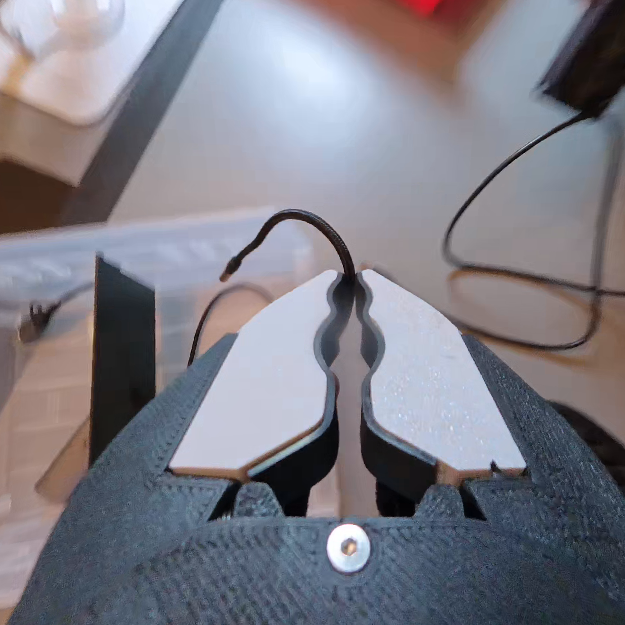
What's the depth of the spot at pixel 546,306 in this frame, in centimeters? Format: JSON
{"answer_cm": 30.1}
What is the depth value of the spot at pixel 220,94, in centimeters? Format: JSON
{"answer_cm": 37.5}
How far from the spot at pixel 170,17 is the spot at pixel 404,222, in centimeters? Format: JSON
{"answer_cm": 33.4}
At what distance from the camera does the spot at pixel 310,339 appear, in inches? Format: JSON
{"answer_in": 3.7}
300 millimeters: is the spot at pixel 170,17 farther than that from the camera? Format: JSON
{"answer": true}
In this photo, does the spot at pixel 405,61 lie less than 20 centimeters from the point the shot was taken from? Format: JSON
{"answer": false}
